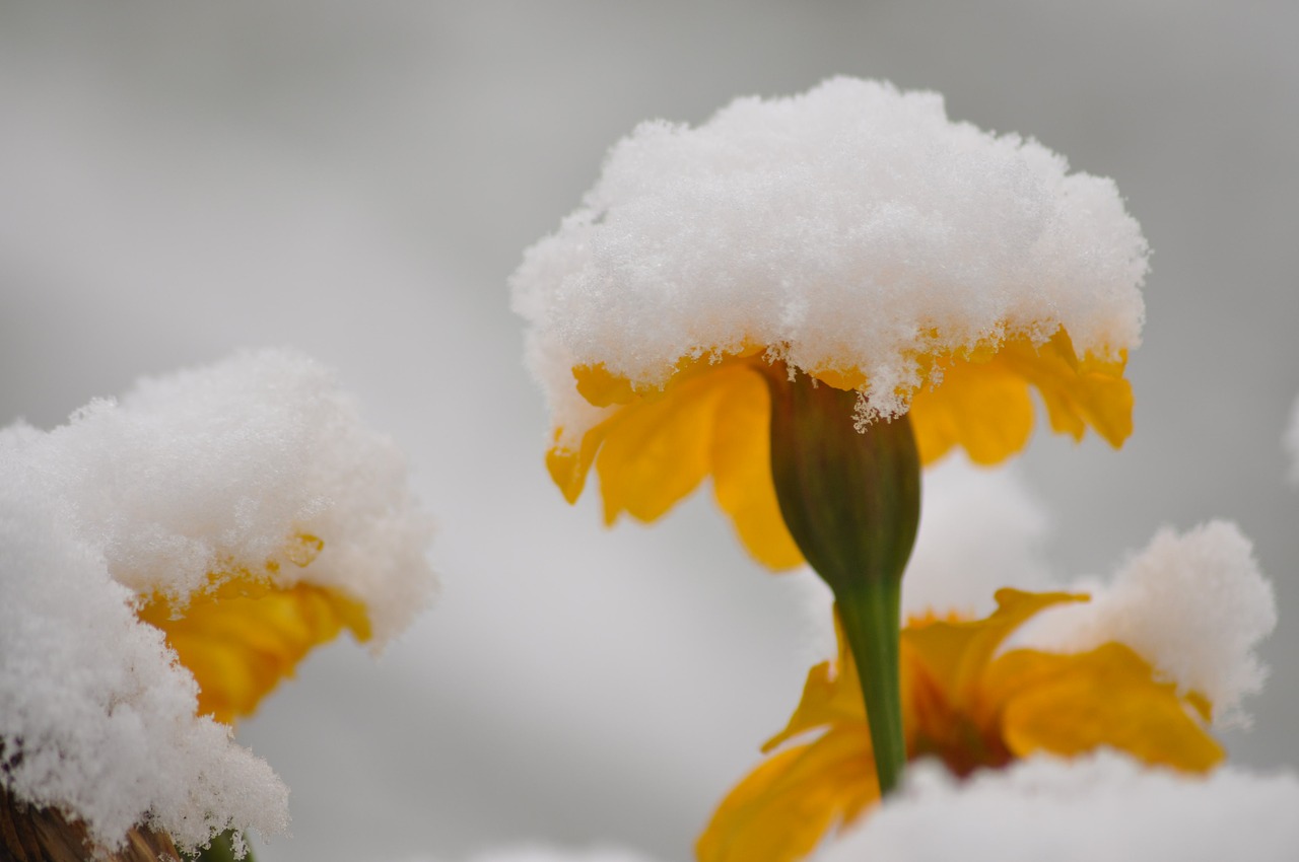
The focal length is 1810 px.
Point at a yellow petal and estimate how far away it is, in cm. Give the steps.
Position in the image: (1099, 708)
Edge pixels: (990, 681), (1221, 749)
Span in the image = sqrt((1221 - 990)^2 + (749 - 681)^2) = 241 px
Real span: about 1.9 cm
Distance from the camera = focal length * real span / span in the image = 1810 * 1.9 / 241 = 14.3 cm
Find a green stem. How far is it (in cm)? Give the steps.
Position in the image: (851, 531)
Edge pixels: (804, 375), (894, 784)
Span in the image = sqrt((894 - 804)^2 + (784 - 375)^2) = 419 px
Real span: about 3.0 cm
Distance from the camera = focal length * real span / span in the image = 1810 * 3.0 / 419 = 13.0 cm
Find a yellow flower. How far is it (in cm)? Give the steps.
Position in the image: (739, 426)
Edge pixels: (547, 462), (1123, 384)
Span in the image = sqrt((1123 - 547)^2 + (462 - 384)^2) = 581 px
Real span: about 4.7 cm
Distance from the camera = focal length * real span / span in the image = 1810 * 4.7 / 581 = 14.6 cm
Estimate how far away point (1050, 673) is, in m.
0.143
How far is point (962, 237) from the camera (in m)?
0.113
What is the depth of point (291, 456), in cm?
11.9
